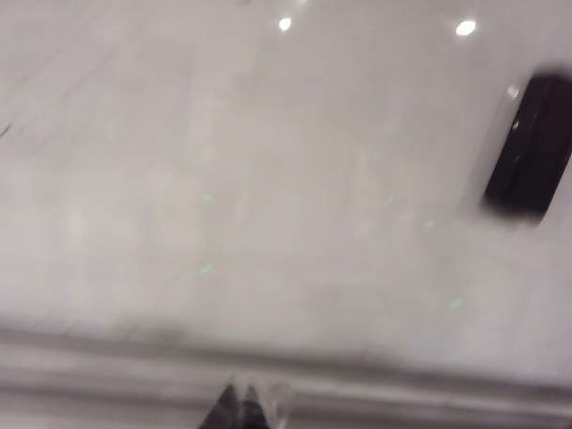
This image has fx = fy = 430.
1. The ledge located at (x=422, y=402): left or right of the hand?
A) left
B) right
B
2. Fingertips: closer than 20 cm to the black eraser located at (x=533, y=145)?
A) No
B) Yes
A
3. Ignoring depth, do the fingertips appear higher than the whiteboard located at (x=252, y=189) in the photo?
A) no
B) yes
A
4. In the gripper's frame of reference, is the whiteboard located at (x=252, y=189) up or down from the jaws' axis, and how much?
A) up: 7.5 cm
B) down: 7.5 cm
B
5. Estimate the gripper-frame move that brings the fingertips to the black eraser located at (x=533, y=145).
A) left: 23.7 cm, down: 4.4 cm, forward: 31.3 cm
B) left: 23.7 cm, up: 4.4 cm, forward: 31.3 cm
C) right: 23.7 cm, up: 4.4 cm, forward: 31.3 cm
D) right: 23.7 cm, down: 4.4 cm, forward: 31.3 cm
D
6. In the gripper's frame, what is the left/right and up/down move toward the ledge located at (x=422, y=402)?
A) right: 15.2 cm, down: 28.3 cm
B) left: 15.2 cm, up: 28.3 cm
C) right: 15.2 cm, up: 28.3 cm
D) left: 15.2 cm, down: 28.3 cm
A
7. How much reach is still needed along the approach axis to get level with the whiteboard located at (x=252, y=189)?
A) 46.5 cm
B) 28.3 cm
B
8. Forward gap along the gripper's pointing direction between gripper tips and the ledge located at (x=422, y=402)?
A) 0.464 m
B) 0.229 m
B
